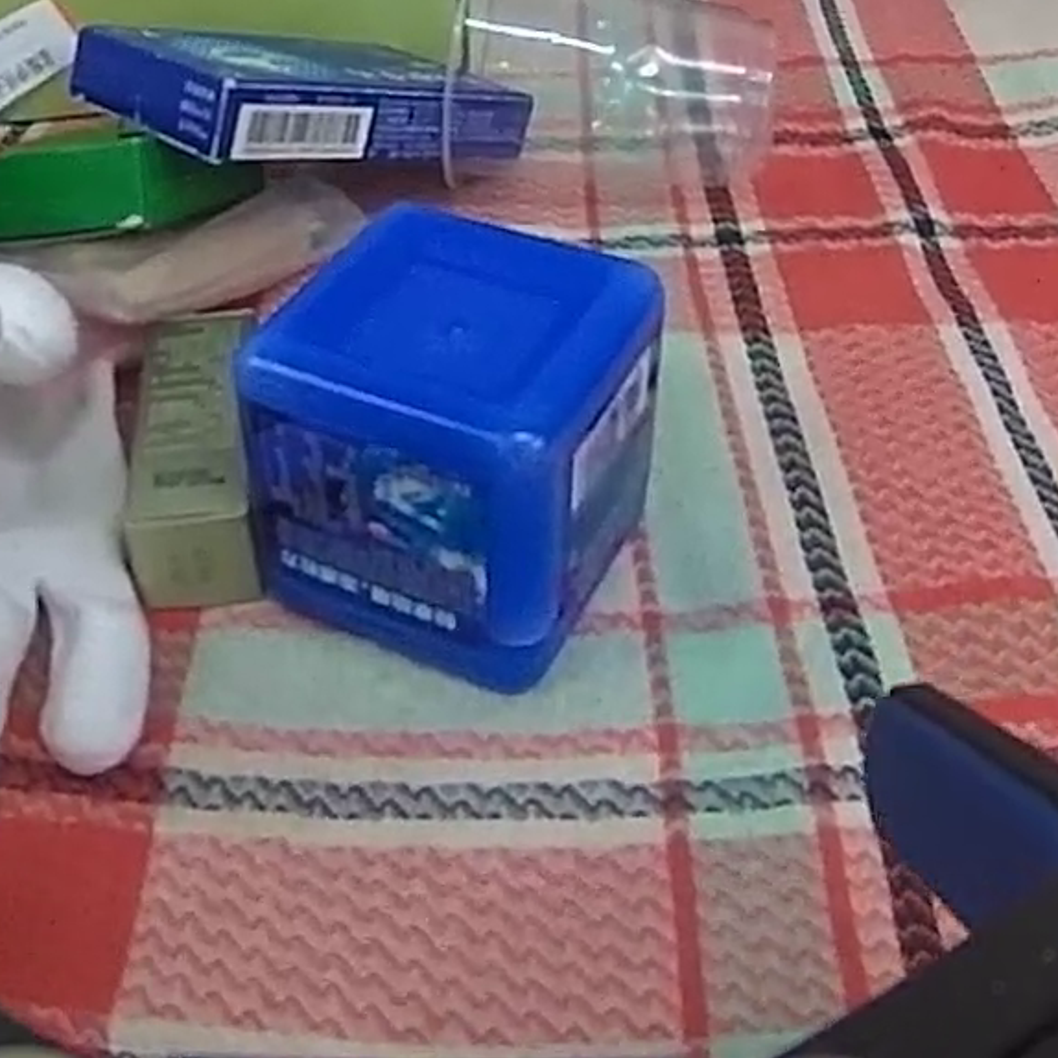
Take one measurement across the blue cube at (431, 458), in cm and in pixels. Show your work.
Real size ≈ 7.4 cm
Edge pixels: (383, 646), (493, 221)
Size in pixels = sqrt((493 - 383)^2 + (646 - 221)^2) = 439 px
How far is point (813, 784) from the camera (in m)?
0.200
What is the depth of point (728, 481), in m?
0.262
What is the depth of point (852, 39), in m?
0.416
